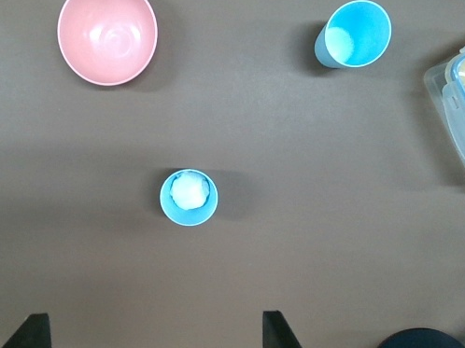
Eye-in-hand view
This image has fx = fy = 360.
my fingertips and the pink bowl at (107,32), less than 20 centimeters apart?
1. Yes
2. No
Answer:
2
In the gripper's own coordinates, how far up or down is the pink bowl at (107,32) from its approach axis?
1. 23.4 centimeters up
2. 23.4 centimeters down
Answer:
1
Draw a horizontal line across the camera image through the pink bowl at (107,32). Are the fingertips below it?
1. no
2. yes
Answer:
2
